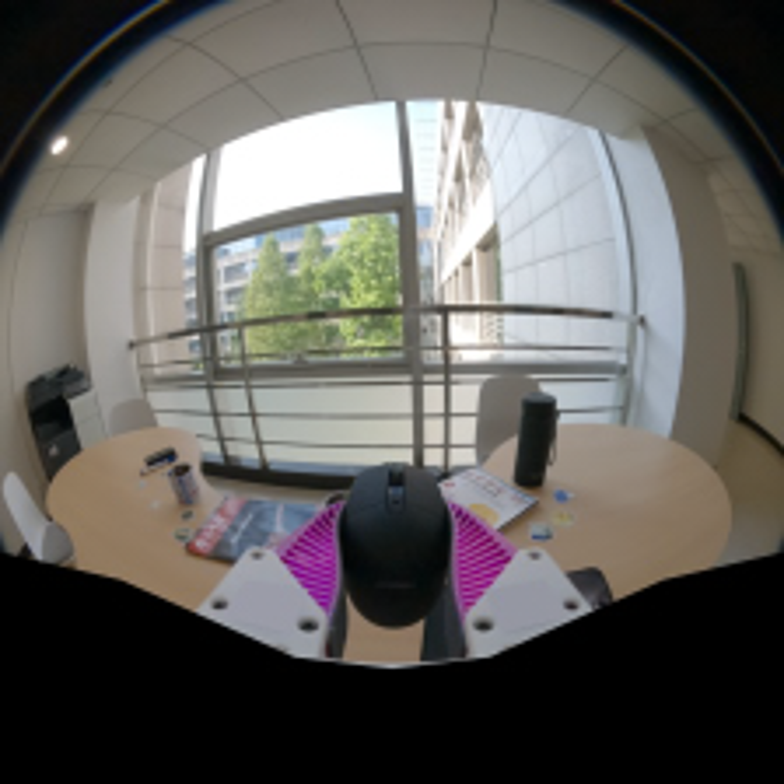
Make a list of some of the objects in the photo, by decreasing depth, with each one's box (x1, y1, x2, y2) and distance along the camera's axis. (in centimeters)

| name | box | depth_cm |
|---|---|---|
| white chair | [476, 374, 539, 466] | 134.6 |
| black cylindrical speaker | [514, 392, 556, 486] | 60.9 |
| magazine | [441, 469, 539, 528] | 58.8 |
| patterned cup | [168, 462, 200, 504] | 56.9 |
| magazine | [186, 497, 318, 560] | 54.7 |

